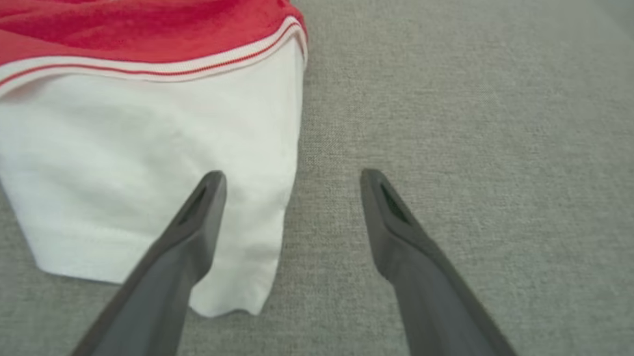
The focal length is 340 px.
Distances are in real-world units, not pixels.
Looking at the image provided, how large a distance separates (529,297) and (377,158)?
78 mm

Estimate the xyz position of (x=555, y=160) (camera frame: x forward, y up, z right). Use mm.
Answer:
(176, 9, 115)

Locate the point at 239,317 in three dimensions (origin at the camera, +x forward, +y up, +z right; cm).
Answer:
(11.9, -4.9, -2.7)

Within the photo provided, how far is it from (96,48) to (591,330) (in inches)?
9.50

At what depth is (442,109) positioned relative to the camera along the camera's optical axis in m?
0.18

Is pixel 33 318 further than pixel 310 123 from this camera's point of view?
No

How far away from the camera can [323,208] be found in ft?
0.47

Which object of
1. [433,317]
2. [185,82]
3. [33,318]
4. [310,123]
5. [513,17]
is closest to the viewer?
[433,317]

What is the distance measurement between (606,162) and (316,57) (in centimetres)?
15.7

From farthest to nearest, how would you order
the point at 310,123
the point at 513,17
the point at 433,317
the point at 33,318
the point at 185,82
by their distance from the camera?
the point at 513,17, the point at 310,123, the point at 185,82, the point at 33,318, the point at 433,317

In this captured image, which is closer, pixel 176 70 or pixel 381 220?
pixel 381 220

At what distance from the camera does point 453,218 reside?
15.0 centimetres

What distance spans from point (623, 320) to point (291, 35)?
0.18 metres

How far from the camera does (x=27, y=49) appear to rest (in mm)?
121

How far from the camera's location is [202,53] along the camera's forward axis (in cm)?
15.7

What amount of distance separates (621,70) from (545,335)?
20.2cm

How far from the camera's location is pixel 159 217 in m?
0.12

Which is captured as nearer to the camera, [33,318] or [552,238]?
[33,318]

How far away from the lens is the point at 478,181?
16.2cm

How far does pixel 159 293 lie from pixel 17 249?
0.10 metres

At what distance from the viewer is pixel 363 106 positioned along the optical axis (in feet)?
0.57

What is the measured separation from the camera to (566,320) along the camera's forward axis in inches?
5.39

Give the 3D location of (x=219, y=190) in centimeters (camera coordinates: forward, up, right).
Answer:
(9.8, -0.4, -2.9)
